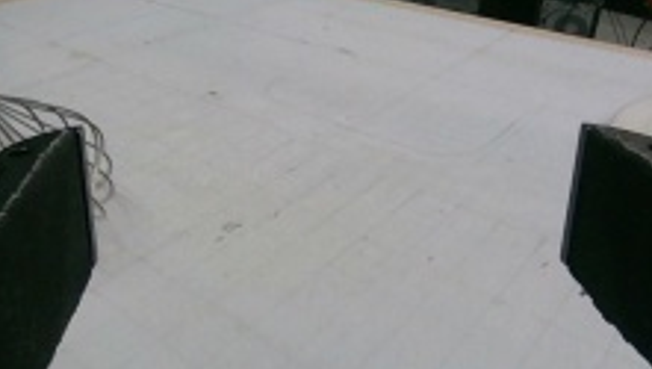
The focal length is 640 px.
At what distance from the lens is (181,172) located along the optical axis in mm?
314

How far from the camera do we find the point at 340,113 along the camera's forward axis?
378 mm

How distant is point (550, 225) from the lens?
0.289 metres

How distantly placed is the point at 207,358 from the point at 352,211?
10.4 cm

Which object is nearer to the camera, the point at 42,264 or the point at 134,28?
the point at 42,264

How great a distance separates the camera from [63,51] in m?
0.456

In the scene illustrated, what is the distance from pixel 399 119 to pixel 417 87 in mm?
51

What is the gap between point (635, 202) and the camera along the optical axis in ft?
0.301

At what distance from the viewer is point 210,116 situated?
0.369m

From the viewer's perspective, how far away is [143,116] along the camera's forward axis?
1.201 feet

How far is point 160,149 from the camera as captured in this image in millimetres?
332

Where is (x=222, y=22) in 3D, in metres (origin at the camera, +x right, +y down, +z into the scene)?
(-0.087, -0.137, 0.525)

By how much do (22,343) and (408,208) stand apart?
0.770ft

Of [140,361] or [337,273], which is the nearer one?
[140,361]

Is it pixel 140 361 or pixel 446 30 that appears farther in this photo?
pixel 446 30

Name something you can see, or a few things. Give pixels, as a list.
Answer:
- whisk (28, 131)

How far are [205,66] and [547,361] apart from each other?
299mm

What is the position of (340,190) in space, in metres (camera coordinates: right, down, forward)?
(0.006, 0.002, 0.306)
